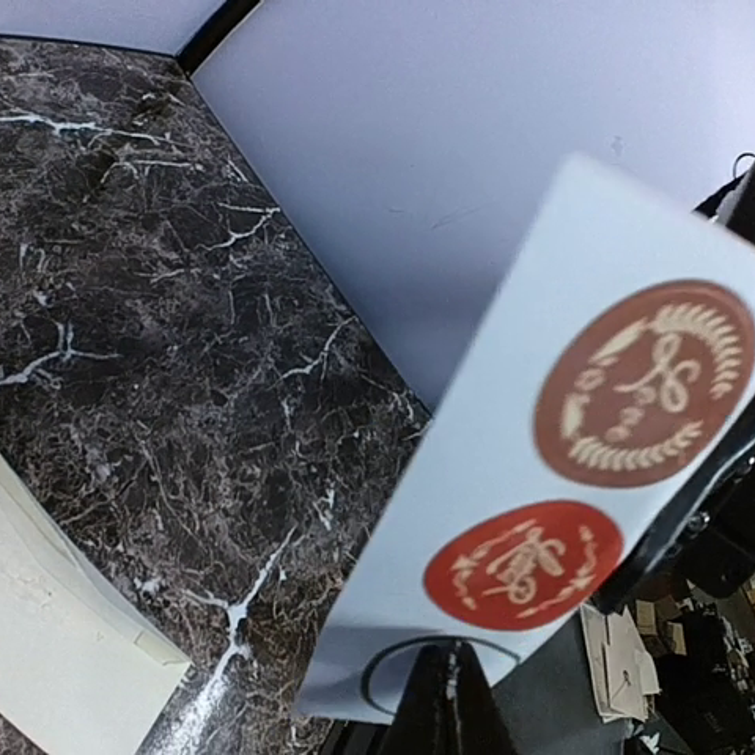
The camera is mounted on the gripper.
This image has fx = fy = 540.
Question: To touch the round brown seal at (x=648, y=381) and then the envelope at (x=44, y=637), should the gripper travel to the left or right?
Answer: Left.

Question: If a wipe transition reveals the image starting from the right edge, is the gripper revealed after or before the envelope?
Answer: Before.

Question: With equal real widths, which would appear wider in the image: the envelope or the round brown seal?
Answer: The round brown seal.

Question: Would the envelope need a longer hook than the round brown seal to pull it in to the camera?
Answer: Yes.

